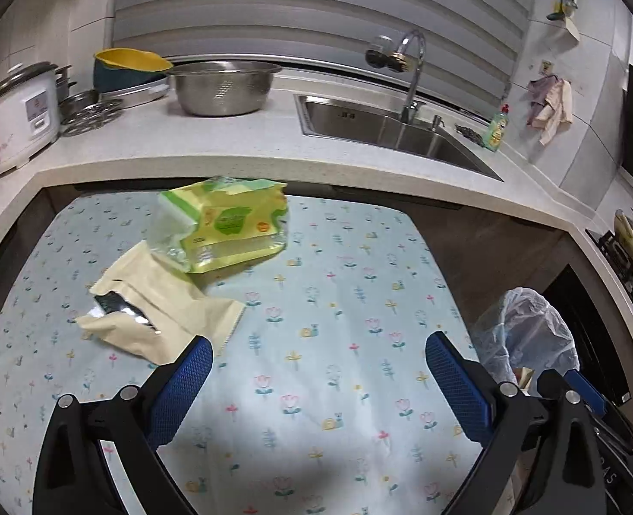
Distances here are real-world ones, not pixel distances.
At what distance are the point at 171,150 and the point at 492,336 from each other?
0.573 m

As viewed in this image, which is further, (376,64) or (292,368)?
(376,64)

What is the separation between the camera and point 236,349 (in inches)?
9.43

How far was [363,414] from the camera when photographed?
8.37 inches

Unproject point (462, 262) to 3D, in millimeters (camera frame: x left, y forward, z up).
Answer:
(-413, 671, -14)

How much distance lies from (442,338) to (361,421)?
15.9 centimetres

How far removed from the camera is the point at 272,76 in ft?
1.676

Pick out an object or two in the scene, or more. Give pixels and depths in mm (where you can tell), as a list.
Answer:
- dish-soap bottle (498, 128): 795 mm
- torn beige foil-lined pouch (161, 310): 197 mm
- rice cooker (14, 111)
- yellow-green wrapper (225, 228): 276 mm
- light counter (251, 150): 395 mm
- flowered table (316, 366): 242 mm

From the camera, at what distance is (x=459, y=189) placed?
0.470m

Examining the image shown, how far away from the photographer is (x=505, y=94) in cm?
83.8

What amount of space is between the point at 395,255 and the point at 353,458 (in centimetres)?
27.6

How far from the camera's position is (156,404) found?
0.204 feet

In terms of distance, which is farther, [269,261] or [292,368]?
[269,261]

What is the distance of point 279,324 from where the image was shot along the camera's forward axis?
26.8 centimetres

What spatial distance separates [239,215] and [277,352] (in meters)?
0.149

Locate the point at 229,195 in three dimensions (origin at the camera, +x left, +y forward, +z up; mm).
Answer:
(80, 232, 57)

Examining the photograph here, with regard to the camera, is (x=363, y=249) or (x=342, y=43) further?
(x=342, y=43)

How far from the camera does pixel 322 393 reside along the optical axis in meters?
0.223
